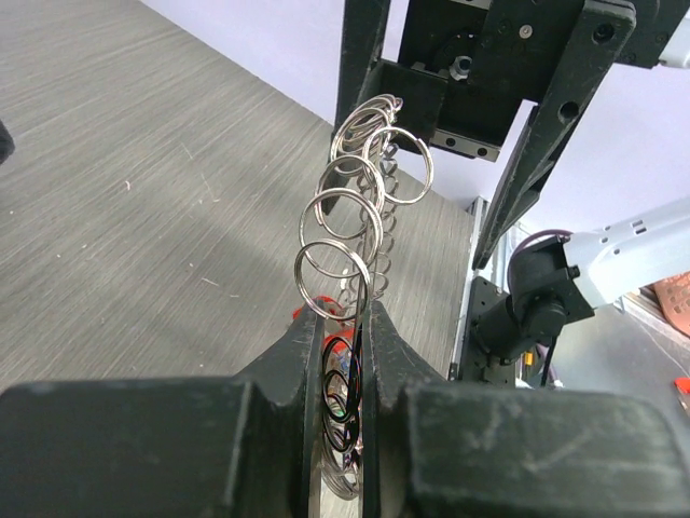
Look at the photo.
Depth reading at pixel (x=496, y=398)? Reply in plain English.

Maybe 0.03m.

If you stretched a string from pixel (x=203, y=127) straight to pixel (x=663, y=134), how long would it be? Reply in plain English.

About 0.64m apart.

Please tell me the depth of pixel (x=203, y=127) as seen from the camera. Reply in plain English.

Somewhere near 0.53m.

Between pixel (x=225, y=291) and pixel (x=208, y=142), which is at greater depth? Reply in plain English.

It would be pixel (x=208, y=142).

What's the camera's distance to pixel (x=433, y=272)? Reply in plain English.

About 0.56m from the camera.

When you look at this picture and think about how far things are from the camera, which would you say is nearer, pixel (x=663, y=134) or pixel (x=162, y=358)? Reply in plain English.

It looks like pixel (x=162, y=358) is nearer.

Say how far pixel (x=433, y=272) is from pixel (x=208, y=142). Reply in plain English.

0.33m

